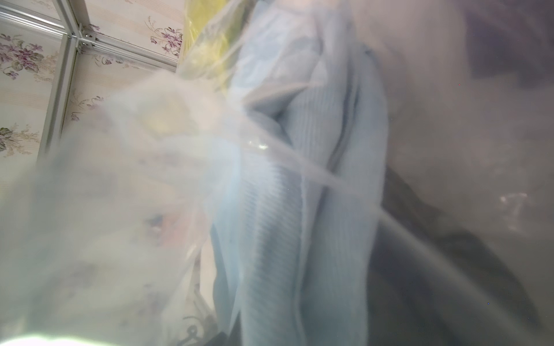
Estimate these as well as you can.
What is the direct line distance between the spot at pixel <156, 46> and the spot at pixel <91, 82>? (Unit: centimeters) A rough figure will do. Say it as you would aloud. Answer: Twenty-three centimetres
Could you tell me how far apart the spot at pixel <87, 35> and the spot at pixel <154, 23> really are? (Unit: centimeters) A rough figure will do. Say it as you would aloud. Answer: Twenty-one centimetres
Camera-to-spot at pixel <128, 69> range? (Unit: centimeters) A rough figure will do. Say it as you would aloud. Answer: Sixty-six centimetres
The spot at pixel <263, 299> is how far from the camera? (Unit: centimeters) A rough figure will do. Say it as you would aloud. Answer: Six centimetres
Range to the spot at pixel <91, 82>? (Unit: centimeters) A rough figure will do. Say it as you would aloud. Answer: Sixty centimetres
